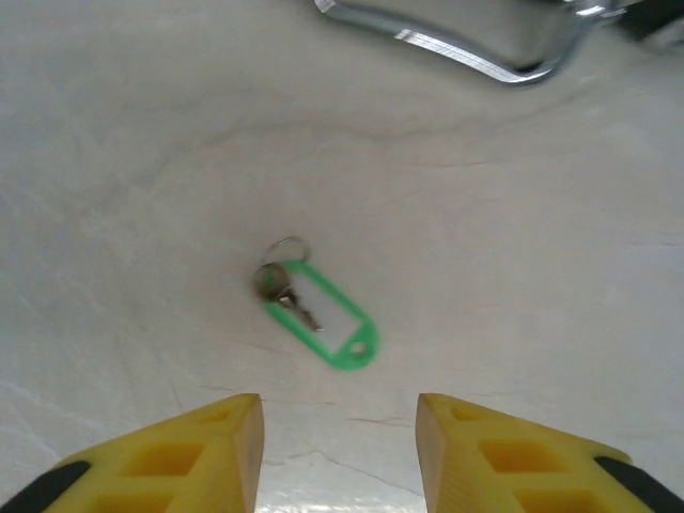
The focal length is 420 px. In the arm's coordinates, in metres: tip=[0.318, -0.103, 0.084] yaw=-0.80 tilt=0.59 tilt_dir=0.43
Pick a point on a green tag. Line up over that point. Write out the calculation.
Green tag: at (316, 311)
Where the gripper would land: (302, 371)
Error right in the picture ≈ 0.005 m
Error up in the picture ≈ 0.021 m
Picture right, in the arm's axes = (cos(yaw), sin(yaw)) = (cos(-0.80), sin(-0.80)) = (0.697, -0.717)
Picture up, in the arm's axes = (-sin(yaw), cos(yaw)) = (0.717, 0.697)
Move = error right · picture right + error up · picture up = 0.005 · (0.697, -0.717) + 0.021 · (0.717, 0.697) = (0.019, 0.011) m
Target = tip + move = (0.318, -0.103) + (0.019, 0.011) = (0.337, -0.092) m
Length of the move = √(0.019² + 0.011²) = 0.022 m
Already lined up (within 0.02 m)? 0.022 ≥ 0.02, so no
